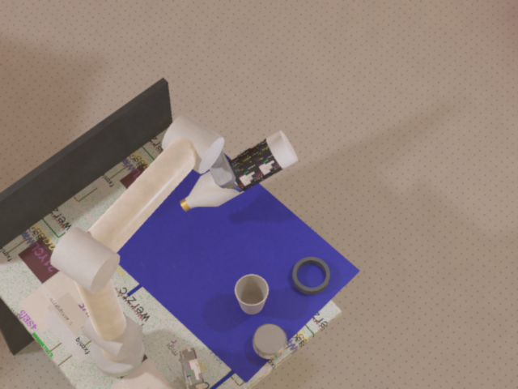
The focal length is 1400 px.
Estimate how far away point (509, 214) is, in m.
4.41
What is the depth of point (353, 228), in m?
4.39
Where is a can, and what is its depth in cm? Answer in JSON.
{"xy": [269, 341], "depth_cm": 348.7}
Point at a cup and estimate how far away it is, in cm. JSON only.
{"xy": [252, 293], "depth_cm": 357.7}
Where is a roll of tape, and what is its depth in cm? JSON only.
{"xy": [315, 262], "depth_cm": 360.3}
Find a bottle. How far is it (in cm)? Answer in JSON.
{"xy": [244, 172], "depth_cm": 347.6}
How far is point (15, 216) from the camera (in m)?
3.57
